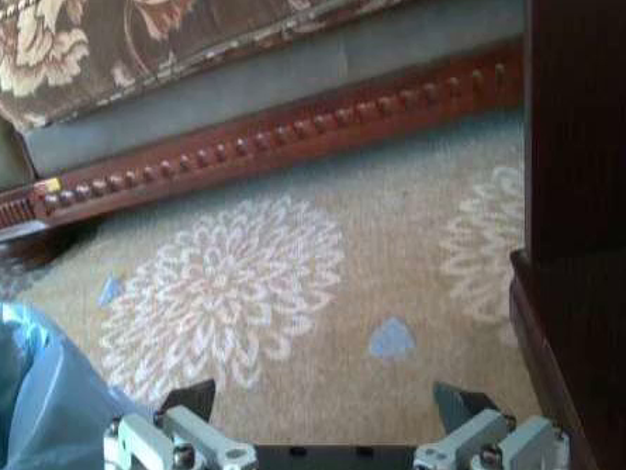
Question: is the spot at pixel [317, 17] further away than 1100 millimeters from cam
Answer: No

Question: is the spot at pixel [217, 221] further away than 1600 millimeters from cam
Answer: No

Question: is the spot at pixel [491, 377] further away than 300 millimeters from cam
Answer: Yes

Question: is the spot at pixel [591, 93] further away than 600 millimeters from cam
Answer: No

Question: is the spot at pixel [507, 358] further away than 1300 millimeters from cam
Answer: No

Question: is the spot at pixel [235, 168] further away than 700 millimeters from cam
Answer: Yes

